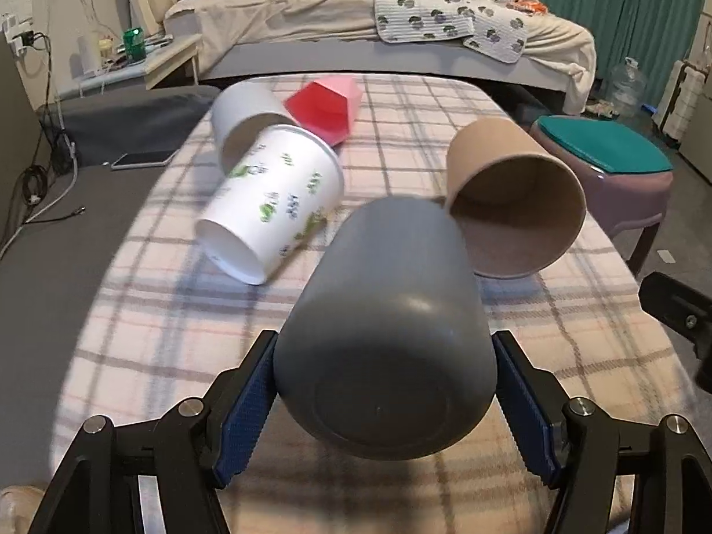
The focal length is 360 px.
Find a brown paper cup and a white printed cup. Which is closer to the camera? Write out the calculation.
Brown paper cup: at (515, 202), depth: about 25.8 cm
White printed cup: at (287, 184), depth: about 19.2 cm
Compare the depths: 19.2 < 25.8
Answer: white printed cup
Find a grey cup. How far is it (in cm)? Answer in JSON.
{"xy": [384, 361], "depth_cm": 8.5}
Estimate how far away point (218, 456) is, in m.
0.061
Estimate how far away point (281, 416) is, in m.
0.150
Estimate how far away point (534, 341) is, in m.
0.190
